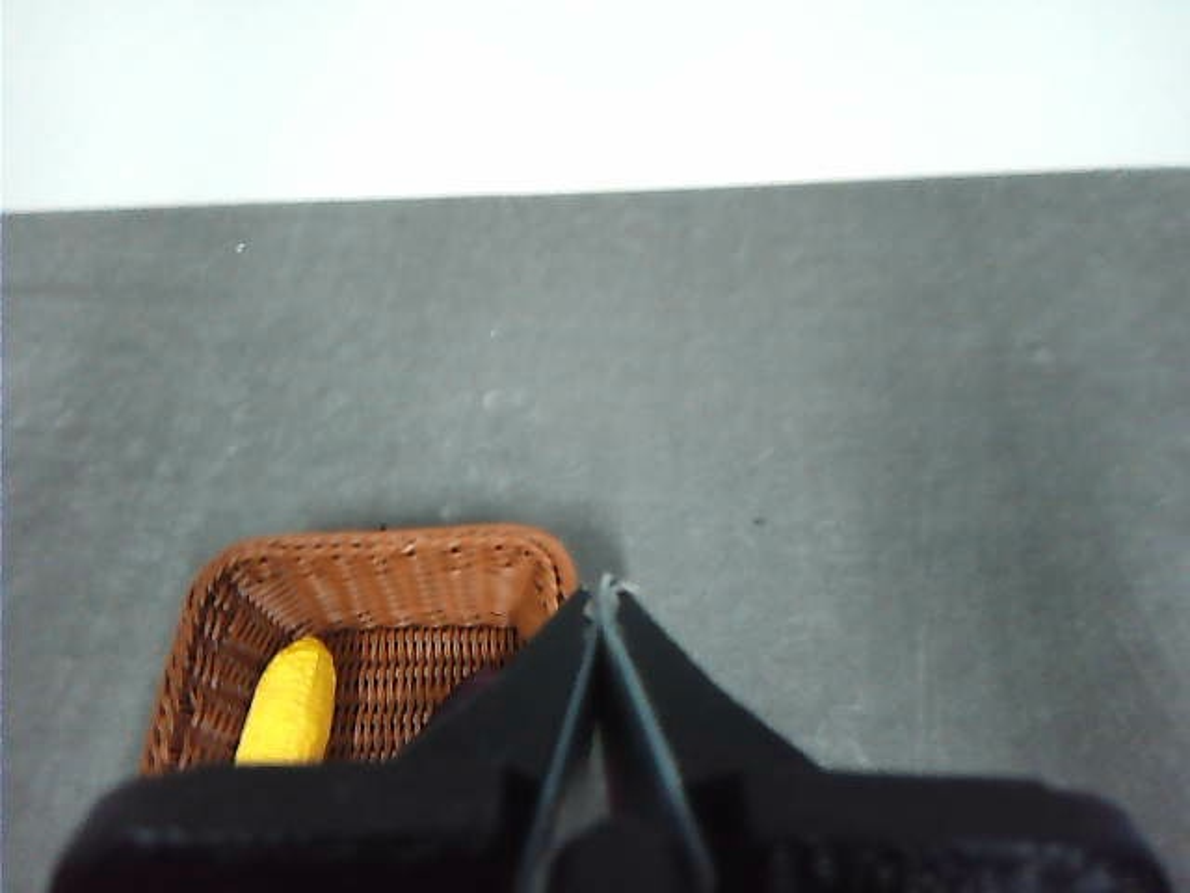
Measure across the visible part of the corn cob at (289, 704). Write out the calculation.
Actual span ≈ 3.9 cm
Edge pixels: (254, 694), (332, 716)
Span in pixels = √((332 - 254)² + (716 - 694)²) = 81 px
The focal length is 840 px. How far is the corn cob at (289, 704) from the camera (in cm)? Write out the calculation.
Depth = focal length · actual span / span in pixels = 840 · 3.9 / 81 = 40.4 cm
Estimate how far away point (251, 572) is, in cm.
42.5
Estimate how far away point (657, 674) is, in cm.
9.8
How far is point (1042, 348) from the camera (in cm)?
53.7
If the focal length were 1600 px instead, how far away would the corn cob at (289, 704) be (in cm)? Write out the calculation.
Depth = focal length · actual span / span in pixels = 1600 · 3.9 / 81 = 77.0 cm
